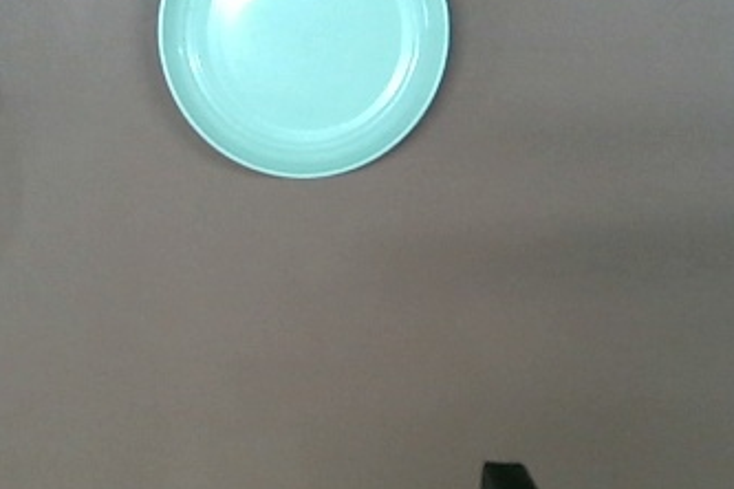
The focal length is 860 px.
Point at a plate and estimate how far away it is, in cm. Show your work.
Pixel: (305, 7)
Edges: (159, 30), (448, 30)
Apparent size = 448 - 159 = 289 px
Real size ~ 19.8 cm
Distance from the camera = focal length * real size / apparent size = 860 * 19.8 / 289 = 58.9 cm
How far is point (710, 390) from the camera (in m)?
0.656
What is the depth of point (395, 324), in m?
0.651
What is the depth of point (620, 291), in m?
0.642
